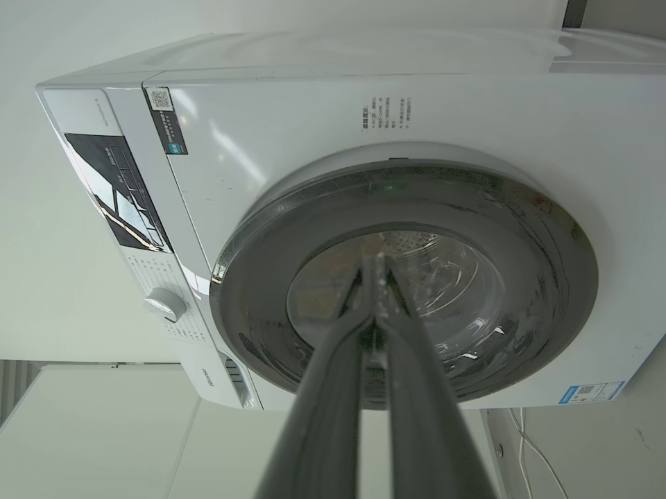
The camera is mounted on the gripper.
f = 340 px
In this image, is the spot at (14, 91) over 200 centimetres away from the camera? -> no
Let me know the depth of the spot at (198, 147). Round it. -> 37 centimetres
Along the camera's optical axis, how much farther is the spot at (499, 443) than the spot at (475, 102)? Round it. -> 107 centimetres
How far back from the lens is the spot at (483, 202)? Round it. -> 33 centimetres
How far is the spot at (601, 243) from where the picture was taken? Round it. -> 41 centimetres
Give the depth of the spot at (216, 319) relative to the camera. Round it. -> 46 centimetres
